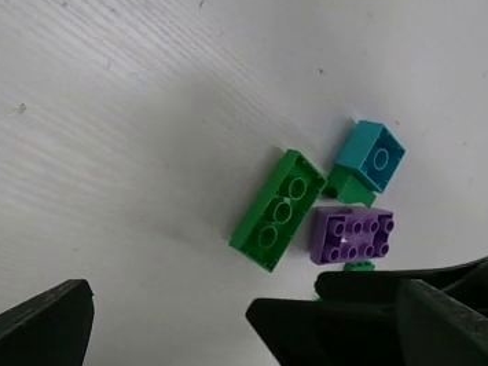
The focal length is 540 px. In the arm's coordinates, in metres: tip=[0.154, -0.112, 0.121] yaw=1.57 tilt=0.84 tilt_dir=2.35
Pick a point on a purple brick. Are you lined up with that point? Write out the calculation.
Purple brick: at (347, 234)
Spot straight below the gripper: (81, 198)
Error right in the image ≈ 0.154 m
Error up in the image ≈ -0.047 m
Image right, in the arm's axes = (cos(yaw), sin(yaw)) = (cos(1.57), sin(1.57)) = (0.001, 1.000)
Image up, in the arm's axes = (-sin(yaw), cos(yaw)) = (-1.000, 0.001)
Move = error right × image right + error up × image up = 0.154 × (0.001, 1.000) + (-0.047) × (-1.000, 0.001) = (0.047, 0.154) m
Goal = tip + move = (0.154, -0.112) + (0.047, 0.154) = (0.201, 0.042) m
Distance to move = √(0.047² + 0.154²) = 0.161 m
Lined up (within 0.02 m)? 0.161 ≥ 0.02, so no
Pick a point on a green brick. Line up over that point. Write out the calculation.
Green brick: at (276, 213)
Spot straight below the gripper: (81, 198)
Error right in the image ≈ 0.108 m
Error up in the image ≈ -0.028 m
Image right, in the arm's axes = (cos(yaw), sin(yaw)) = (cos(1.57), sin(1.57)) = (0.001, 1.000)
Image up, in the arm's axes = (-sin(yaw), cos(yaw)) = (-1.000, 0.001)
Move = error right × image right + error up × image up = 0.108 × (0.001, 1.000) + (-0.028) × (-1.000, 0.001) = (0.028, 0.108) m
Goal = tip + move = (0.154, -0.112) + (0.028, 0.108) = (0.182, -0.004) m
Distance to move = √(0.028² + 0.108²) = 0.112 m
Lined up before moving (within 0.02 m)? 0.112 ≥ 0.02, so no
